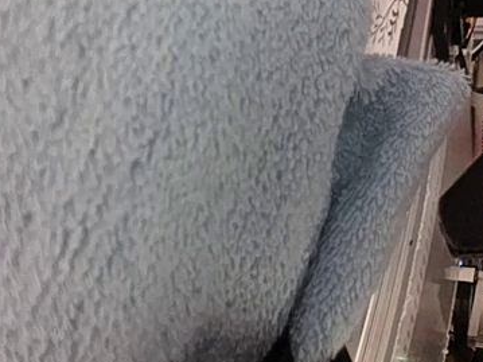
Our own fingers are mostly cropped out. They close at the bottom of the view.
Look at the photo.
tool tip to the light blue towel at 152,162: 6 cm
